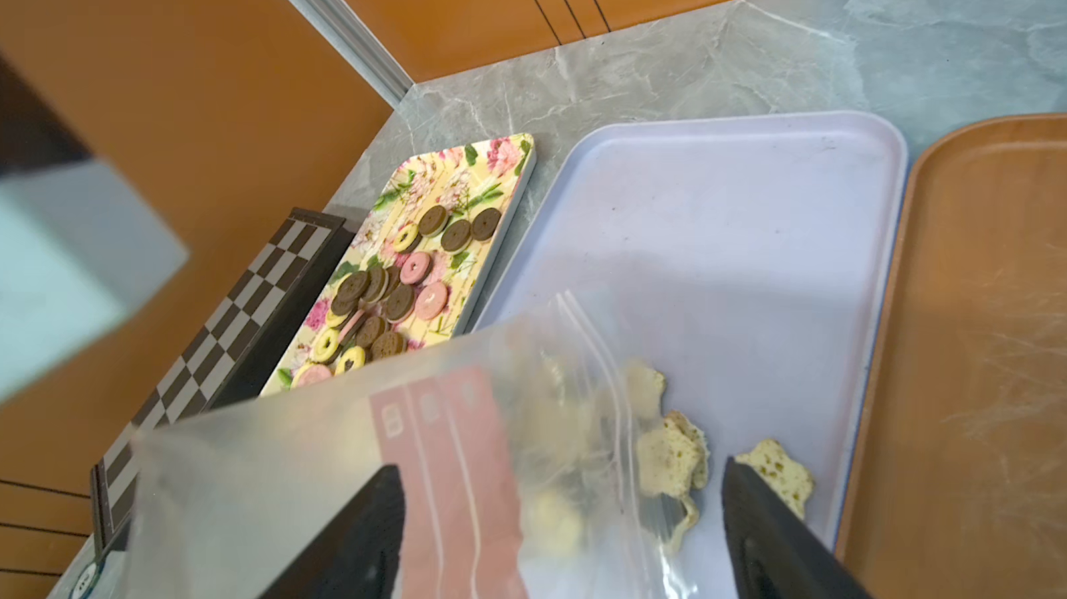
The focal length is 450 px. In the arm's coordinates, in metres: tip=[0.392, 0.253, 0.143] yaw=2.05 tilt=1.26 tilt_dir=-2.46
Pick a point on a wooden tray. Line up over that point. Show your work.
Wooden tray: at (1032, 502)
Where the gripper would land: (728, 573)
Error right in the image ≈ 0.100 m
Error up in the image ≈ 0.013 m
Image right, in the arm's axes = (cos(yaw), sin(yaw)) = (cos(2.05), sin(2.05)) = (-0.461, 0.887)
Image up, in the arm's axes = (-sin(yaw), cos(yaw)) = (-0.887, -0.461)
Move = error right * image right + error up * image up = 0.100 * (-0.461, 0.887) + 0.013 * (-0.887, -0.461) = (-0.058, 0.083) m
New position = tip + move = (0.392, 0.253) + (-0.058, 0.083) = (0.334, 0.336) m
Distance to move = sqrt((-0.058)^2 + 0.083^2) = 0.101 m
Lined up already (within 0.02 m)? 0.101 >= 0.02, so no
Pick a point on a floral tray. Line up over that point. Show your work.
Floral tray: at (469, 178)
Where the gripper would land: (728, 573)
Error right in the image ≈ -0.183 m
Error up in the image ≈ 0.312 m
Image right, in the arm's axes = (cos(yaw), sin(yaw)) = (cos(2.05), sin(2.05)) = (-0.461, 0.887)
Image up, in the arm's axes = (-sin(yaw), cos(yaw)) = (-0.887, -0.461)
Move = error right * image right + error up * image up = -0.183 * (-0.461, 0.887) + 0.312 * (-0.887, -0.461) = (-0.192, -0.306) m
New position = tip + move = (0.392, 0.253) + (-0.192, -0.306) = (0.200, -0.053) m
Distance to move = sqrt((-0.192)^2 + (-0.306)^2) = 0.361 m
Lined up already (within 0.02 m)? 0.361 >= 0.02, so no
